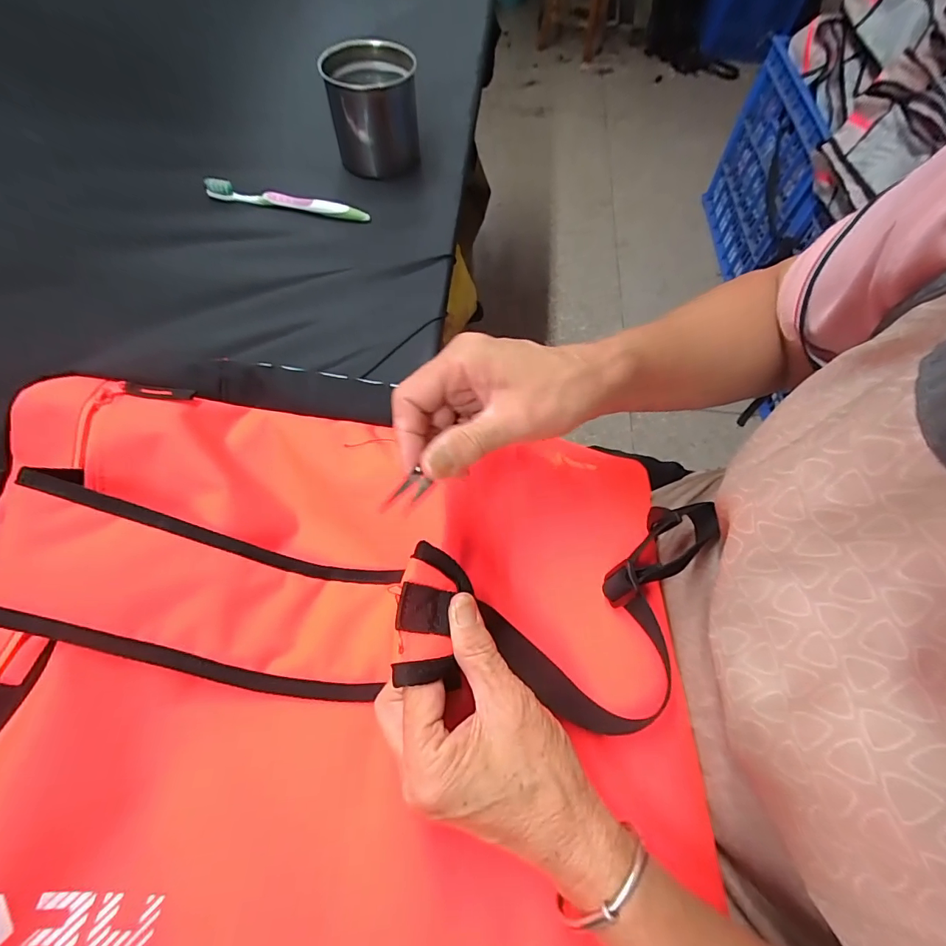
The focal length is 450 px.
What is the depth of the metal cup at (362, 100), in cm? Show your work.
Opposite edges: (370, 38), (370, 179)
Physical size ≈ 16.8 cm
Apparent size = 179 - 38 = 141 px
Distance from the camera = focal length × physical size / apparent size = 450 × 16.8 / 141 = 53.6 cm
